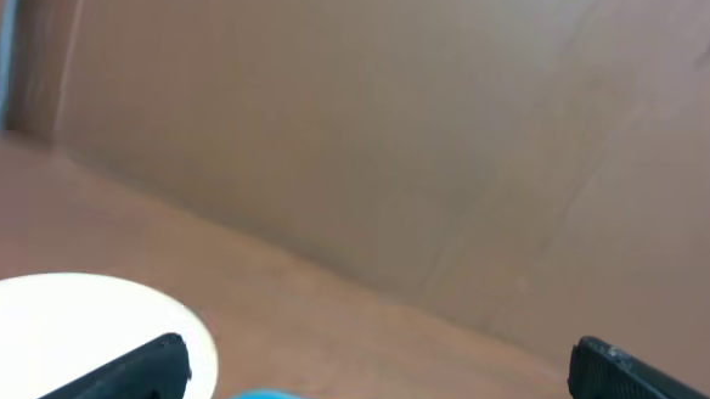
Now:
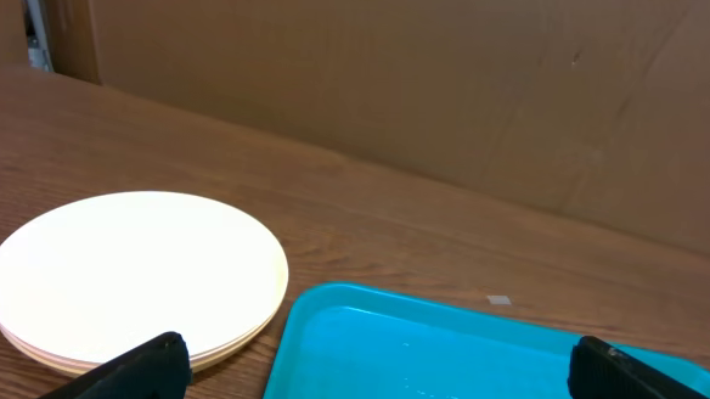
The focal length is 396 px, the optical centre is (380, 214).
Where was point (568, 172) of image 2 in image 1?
[493, 291]
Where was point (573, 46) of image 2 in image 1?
[501, 186]
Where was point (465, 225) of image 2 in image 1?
[395, 335]
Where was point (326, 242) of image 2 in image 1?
[258, 343]
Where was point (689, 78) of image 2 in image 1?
[592, 226]
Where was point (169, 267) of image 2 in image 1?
[88, 358]
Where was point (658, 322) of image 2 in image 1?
out of view
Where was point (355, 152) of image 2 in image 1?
[300, 249]
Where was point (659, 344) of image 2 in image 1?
out of view
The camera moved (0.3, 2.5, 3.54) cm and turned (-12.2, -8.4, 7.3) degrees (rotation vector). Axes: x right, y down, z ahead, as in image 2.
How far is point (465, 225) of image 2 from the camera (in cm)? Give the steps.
In image 1: (395, 335)
Lens distortion: small
Corrected for the turn = (395, 335) rotated by (12.2, 8.4, -7.3) degrees = (462, 242)
Disparity in y = 242 − 225 = 17 px
Pixels from centre = 242 − 214 = 28 px
Depth = (focal length × move down − pixels from centre × move ahead) / disparity = (396 × 2.5 − 28 × 3.54) / 17 = (990 − 99.12) / 17 = 890.88 / 17 = 52.4 cm
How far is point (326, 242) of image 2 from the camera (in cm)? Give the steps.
In image 1: (258, 343)
Lens distortion: small
Corrected for the turn = (258, 343) rotated by (12.2, 8.4, -7.3) degrees = (334, 262)
Disparity in y = 262 − 242 = 20 px
Pixels from centre = 262 − 214 = 48 px
Depth = (focal length × move down − pixels from centre × move ahead) / disparity = (396 × 2.5 − 48 × 3.54) / 20 = (990 − 169.92) / 20 = 820.08 / 20 = 41.0 cm
